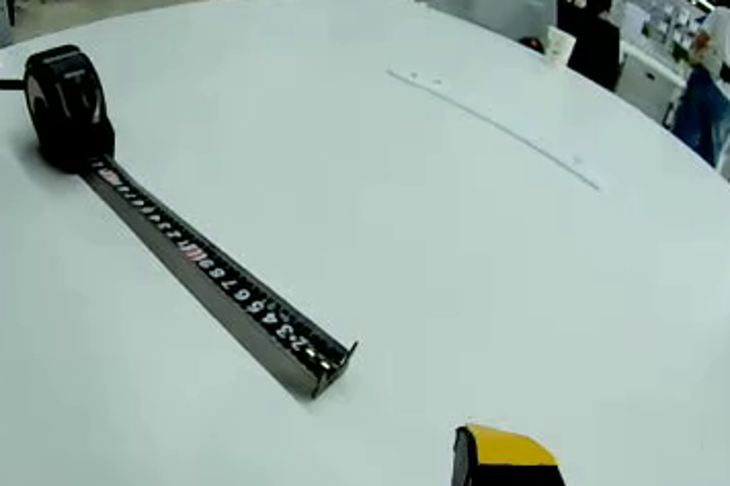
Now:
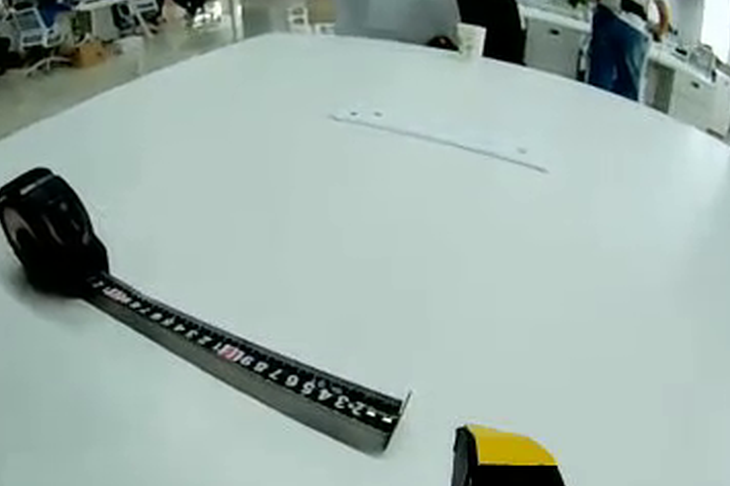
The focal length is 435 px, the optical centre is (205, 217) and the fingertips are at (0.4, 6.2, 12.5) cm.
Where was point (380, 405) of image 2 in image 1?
[323, 346]
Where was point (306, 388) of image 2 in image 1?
[254, 306]
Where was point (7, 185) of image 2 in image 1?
[33, 55]
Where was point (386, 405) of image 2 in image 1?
[330, 349]
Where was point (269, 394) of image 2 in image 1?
[216, 303]
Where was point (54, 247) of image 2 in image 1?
[63, 119]
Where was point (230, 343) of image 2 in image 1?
[197, 243]
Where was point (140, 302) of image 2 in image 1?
[129, 187]
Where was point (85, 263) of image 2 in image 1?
[91, 142]
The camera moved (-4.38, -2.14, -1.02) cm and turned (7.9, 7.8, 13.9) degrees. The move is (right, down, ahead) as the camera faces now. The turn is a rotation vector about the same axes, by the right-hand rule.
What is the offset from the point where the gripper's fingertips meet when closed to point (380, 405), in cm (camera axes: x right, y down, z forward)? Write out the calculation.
Same point in image 1: (323, 346)
Lens distortion: too large to triangulate
Depth by eye ≈ 19.2 cm
Right of the camera ≈ 8.8 cm
Down from the camera ≈ 9.4 cm
Offset = (right, down, depth) − fingertips = (8.8, 9.4, 19.2) − (0.4, 6.2, 12.5) = (8.4, 3.2, 6.7) cm
Would the fingertips close on that exact spot? no
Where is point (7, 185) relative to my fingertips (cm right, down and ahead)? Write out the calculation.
Same point in image 1: (33, 55)
Lens distortion: too large to triangulate
Depth by eye ≈ 30.6 cm
Right of the camera ≈ -15.0 cm
Down from the camera ≈ -2.4 cm
Offset = (right, down, depth) − fingertips = (-15.0, -2.4, 30.6) − (0.4, 6.2, 12.5) = (-15.4, -8.6, 18.1) cm
Would the fingertips close on that exact spot? no
